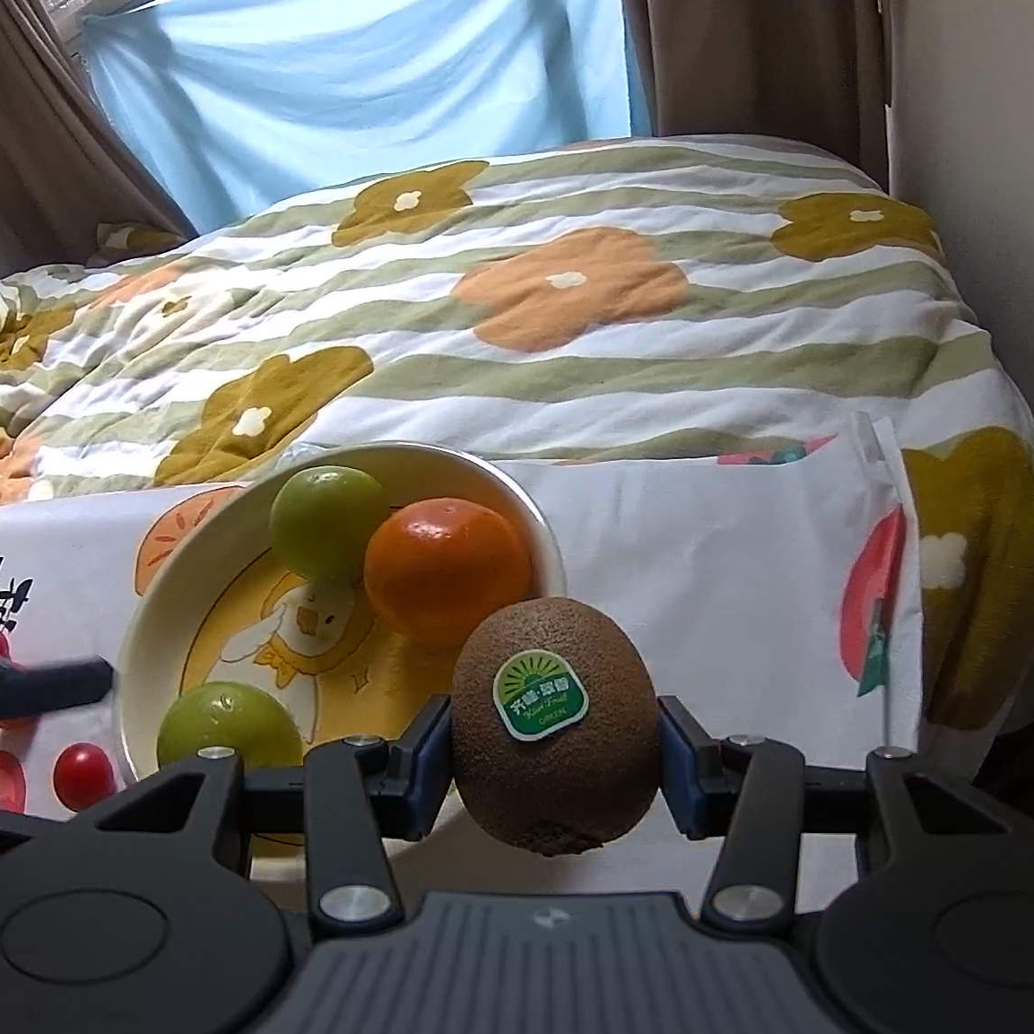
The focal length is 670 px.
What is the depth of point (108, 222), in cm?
140.6
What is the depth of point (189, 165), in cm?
134.3
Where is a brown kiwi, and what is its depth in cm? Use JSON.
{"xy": [567, 791], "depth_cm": 11.6}
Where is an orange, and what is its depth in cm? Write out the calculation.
Pixel: (442, 564)
Edge pixels: (377, 615), (507, 520)
Apparent span = sqrt((507 - 377)^2 + (615 - 520)^2) = 161 px
Actual span ≈ 6.1 cm
Distance = focal length * actual span / apparent span = 670 * 6.1 / 161 = 25.4 cm
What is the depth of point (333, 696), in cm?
25.9
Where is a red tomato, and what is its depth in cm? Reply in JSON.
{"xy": [83, 778], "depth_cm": 23.3}
